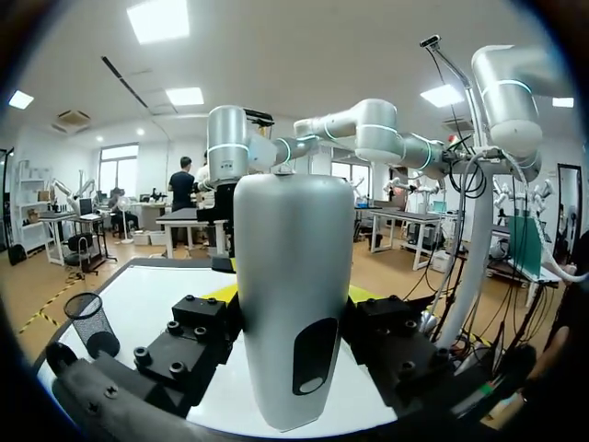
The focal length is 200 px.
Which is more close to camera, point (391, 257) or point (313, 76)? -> point (313, 76)
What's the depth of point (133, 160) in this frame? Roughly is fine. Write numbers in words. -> four hundred five centimetres
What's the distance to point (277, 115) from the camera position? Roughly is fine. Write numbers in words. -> three hundred sixty-nine centimetres
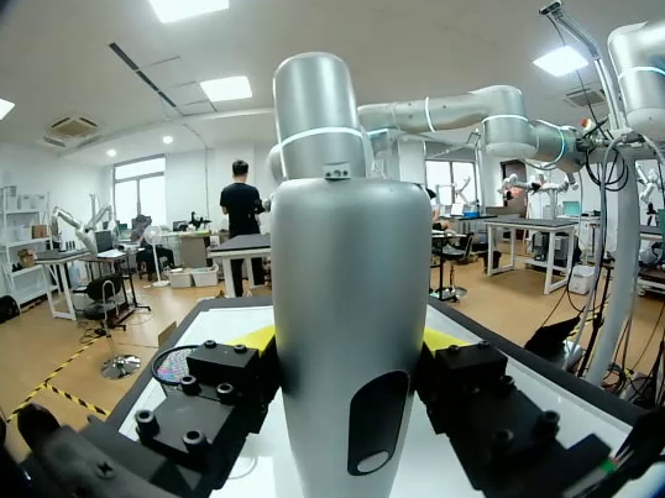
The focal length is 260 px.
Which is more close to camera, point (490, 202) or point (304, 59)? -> point (304, 59)
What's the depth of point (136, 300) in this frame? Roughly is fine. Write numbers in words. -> two hundred fifty-two centimetres
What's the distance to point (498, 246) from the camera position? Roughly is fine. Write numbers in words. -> four hundred fifty-six centimetres
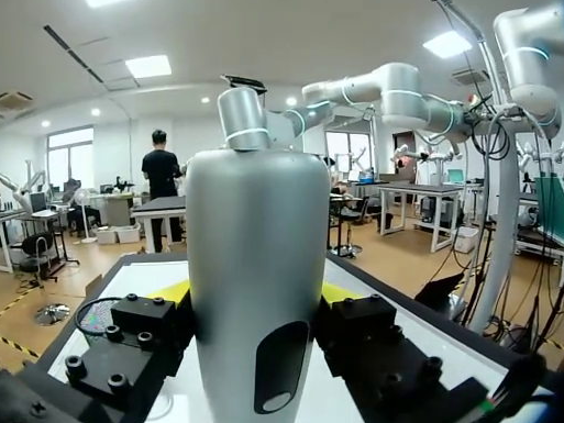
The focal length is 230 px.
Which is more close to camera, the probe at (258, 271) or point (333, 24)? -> the probe at (258, 271)
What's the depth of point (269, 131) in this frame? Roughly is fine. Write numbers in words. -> fifty-three centimetres
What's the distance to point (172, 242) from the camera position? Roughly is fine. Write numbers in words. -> two hundred fifty-five centimetres
